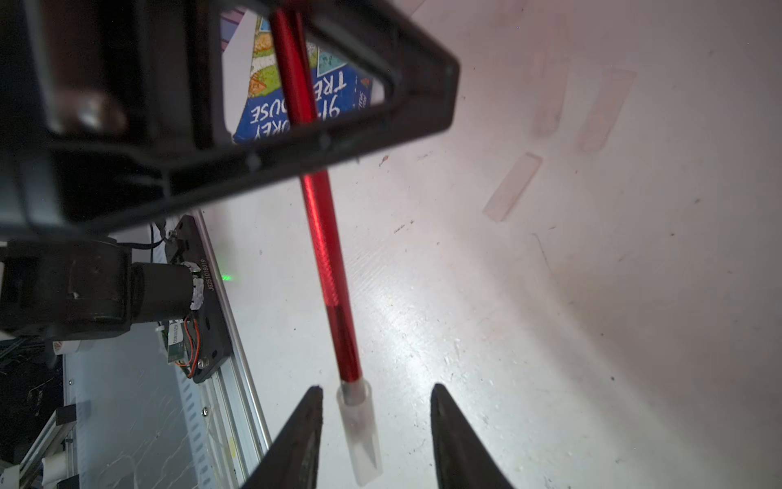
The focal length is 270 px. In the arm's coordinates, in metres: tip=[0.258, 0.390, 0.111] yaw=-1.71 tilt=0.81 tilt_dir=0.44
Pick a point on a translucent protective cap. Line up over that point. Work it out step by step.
Translucent protective cap: at (354, 393)
Spot straight below the gripper: (379, 400)
Offset right in the image ≈ -0.001 m
Offset up in the image ≈ 0.006 m
Image right, in the arm's axes = (cos(yaw), sin(yaw)) = (cos(-1.71), sin(-1.71)) = (-0.139, -0.990)
Image up, in the arm's axes = (-sin(yaw), cos(yaw)) = (0.990, -0.139)
Move = offset right · image right + offset up · image up = -0.001 · (-0.139, -0.990) + 0.006 · (0.990, -0.139) = (0.006, 0.000) m
New position = tip + move = (0.258, 0.390) + (0.006, 0.000) = (0.264, 0.390) m
Distance to move = √(0.006² + 0.000²) = 0.006 m
Lined up to begin with (within 0.02 m)? 0.006 < 0.02, so yes
